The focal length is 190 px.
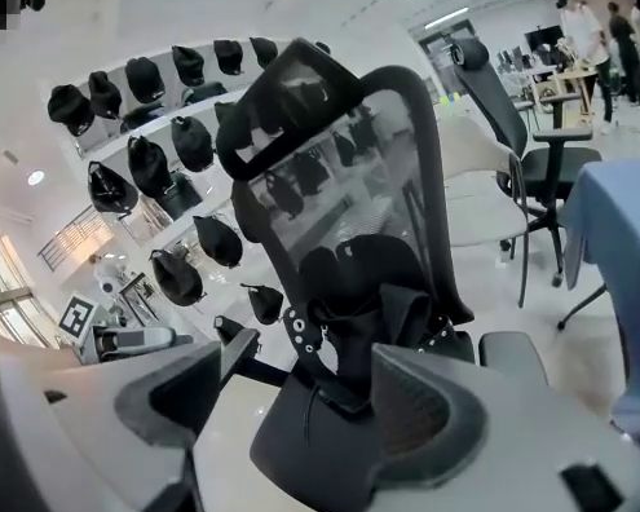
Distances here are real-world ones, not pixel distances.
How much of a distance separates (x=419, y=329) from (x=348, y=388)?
0.235 m

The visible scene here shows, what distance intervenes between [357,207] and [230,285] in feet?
2.244

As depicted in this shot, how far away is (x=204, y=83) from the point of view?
0.780 m

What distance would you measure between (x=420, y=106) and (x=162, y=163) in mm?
807

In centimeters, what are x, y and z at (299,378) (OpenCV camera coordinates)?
(-5.4, 36.8, 53.2)

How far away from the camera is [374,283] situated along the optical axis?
43.1 centimetres

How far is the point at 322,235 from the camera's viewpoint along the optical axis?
0.457 meters

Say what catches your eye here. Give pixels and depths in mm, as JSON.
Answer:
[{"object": "bag", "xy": [373, 287], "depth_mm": 436}]

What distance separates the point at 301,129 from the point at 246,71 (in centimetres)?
104.5

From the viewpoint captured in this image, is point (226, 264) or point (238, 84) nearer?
point (226, 264)

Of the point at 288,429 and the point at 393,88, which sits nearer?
the point at 393,88

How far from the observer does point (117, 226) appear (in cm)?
47.9

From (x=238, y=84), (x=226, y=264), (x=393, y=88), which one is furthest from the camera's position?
(x=238, y=84)

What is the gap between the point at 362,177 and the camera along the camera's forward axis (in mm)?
361

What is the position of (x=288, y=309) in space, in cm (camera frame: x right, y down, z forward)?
(-7.5, 13.4, 47.1)

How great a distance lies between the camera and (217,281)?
0.788m

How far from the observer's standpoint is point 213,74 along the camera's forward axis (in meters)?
0.761

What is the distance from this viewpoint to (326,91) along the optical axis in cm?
27.4
